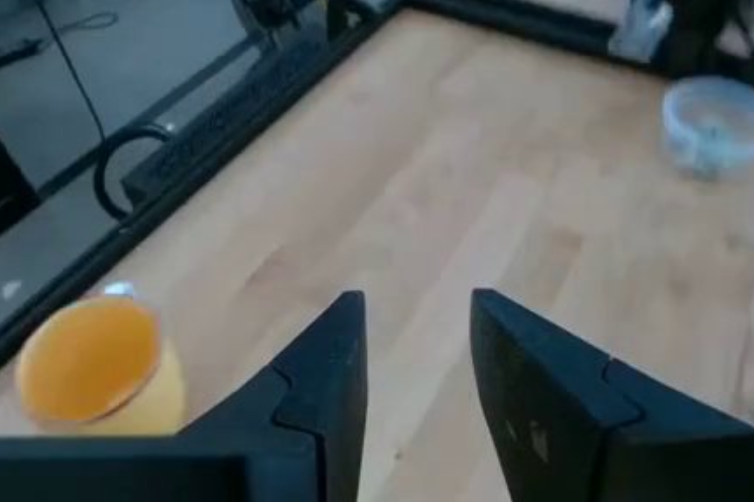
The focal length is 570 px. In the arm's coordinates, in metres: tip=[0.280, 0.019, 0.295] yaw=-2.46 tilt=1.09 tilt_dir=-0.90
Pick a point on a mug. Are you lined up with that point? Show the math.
Mug: at (97, 364)
Where the gripper would land, going straight down: below the image
Gap right in the image ≈ -0.177 m
Gap up in the image ≈ 0.109 m
Image right, in the arm's axes = (cos(yaw), sin(yaw)) = (cos(-2.46), sin(-2.46)) = (-0.777, -0.630)
Image up, in the arm's axes = (-sin(yaw), cos(yaw)) = (0.630, -0.777)
Move = gap right × image right + gap up × image up = -0.177 × (-0.777, -0.630) + 0.109 × (0.630, -0.777) = (0.206, 0.027) m
New position = tip + move = (0.280, 0.019) + (0.206, 0.027) = (0.486, 0.046) m
Length of the move = √(0.206² + 0.027²) = 0.208 m
Lined up (within 0.02 m)? 0.208 ≥ 0.02, so no
